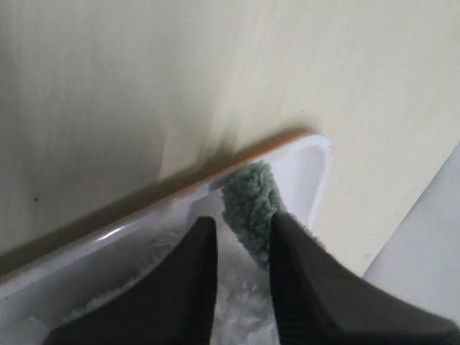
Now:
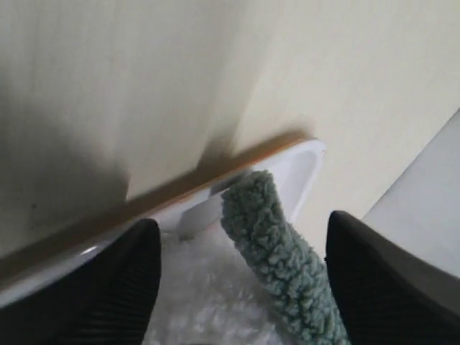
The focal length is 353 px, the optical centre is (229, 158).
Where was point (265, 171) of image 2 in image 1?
[261, 161]
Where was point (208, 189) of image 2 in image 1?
[207, 184]
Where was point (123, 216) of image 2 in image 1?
[125, 213]
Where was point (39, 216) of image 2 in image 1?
[41, 209]
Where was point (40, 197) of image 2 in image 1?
[40, 189]
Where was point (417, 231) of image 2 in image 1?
[457, 236]
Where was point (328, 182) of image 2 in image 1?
[346, 183]
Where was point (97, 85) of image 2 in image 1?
[81, 78]
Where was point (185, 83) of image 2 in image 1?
[170, 76]
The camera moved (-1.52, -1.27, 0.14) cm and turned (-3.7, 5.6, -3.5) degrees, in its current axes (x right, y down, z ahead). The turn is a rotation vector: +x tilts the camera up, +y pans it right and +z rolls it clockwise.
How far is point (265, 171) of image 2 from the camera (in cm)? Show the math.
In image 1: (261, 161)
Lens distortion: small
Corrected for the turn = (261, 161) rotated by (3.7, -5.6, 3.5) degrees = (227, 139)
Disparity in x = 227 − 265 = -38 px
Pixels from centre = 227 − 229 = -2 px
Depth = (focal length × move right − pixels from centre × move ahead) ÷ disparity = (353 × (-1.52) − (-2) × 0.14) ÷ (-38) = (-536.56 − (-0.28)) ÷ (-38) = -536.28 ÷ (-38) = 14.1 cm
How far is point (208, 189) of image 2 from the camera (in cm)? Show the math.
In image 1: (207, 184)
Lens distortion: small
Corrected for the turn = (207, 184) rotated by (3.7, -5.6, 3.5) degrees = (171, 159)
Disparity in x = 171 − 208 = -37 px
Pixels from centre = 171 − 229 = -58 px
Depth = (focal length × move right − pixels from centre × move ahead) ÷ disparity = (353 × (-1.52) − (-58) × 0.14) ÷ (-37) = (-536.56 − (-8.12)) ÷ (-37) = -528.44 ÷ (-37) = 14.3 cm
